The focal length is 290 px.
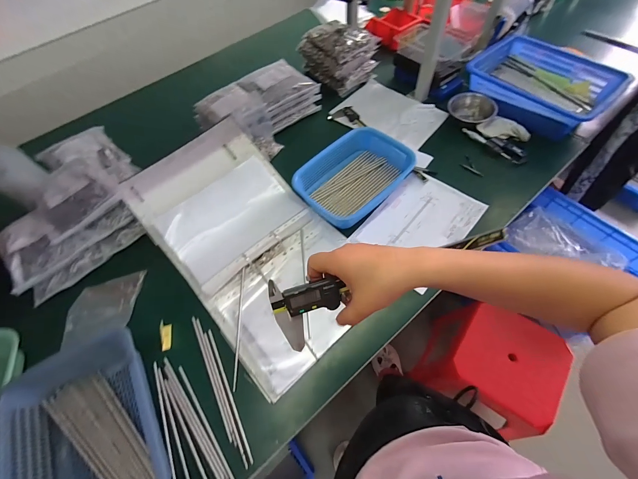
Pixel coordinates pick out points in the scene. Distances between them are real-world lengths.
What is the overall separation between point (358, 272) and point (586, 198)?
4.312 ft

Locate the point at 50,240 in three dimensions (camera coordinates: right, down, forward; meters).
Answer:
(-0.584, 0.001, 0.641)

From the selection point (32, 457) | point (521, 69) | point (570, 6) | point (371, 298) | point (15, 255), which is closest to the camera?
point (371, 298)

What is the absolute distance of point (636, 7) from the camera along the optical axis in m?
1.399

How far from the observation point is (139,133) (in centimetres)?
109.4

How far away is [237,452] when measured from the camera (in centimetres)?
50.2

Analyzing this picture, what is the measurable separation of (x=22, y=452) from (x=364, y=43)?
3.822ft

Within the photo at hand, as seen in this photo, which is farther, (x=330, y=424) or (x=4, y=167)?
(x=330, y=424)

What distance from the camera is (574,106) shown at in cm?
76.0

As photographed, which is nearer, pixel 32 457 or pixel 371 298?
pixel 371 298

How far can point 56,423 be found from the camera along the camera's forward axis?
0.519 meters

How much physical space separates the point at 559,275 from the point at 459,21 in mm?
1067

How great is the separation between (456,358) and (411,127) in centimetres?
67.0

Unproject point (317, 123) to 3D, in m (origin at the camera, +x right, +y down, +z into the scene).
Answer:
(-0.006, -0.363, 0.921)

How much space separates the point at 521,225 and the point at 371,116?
60.3 centimetres

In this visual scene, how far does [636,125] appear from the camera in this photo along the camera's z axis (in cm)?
87.1

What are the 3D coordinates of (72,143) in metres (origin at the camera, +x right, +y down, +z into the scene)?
(-0.646, -0.252, 0.772)

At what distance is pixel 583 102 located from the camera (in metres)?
0.783

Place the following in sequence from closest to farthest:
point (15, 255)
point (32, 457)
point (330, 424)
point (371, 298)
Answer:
point (371, 298) < point (32, 457) < point (15, 255) < point (330, 424)

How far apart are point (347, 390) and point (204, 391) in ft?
2.086

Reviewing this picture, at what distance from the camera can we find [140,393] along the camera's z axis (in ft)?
1.582

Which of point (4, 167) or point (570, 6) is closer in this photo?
point (4, 167)

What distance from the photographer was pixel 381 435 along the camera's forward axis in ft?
1.479
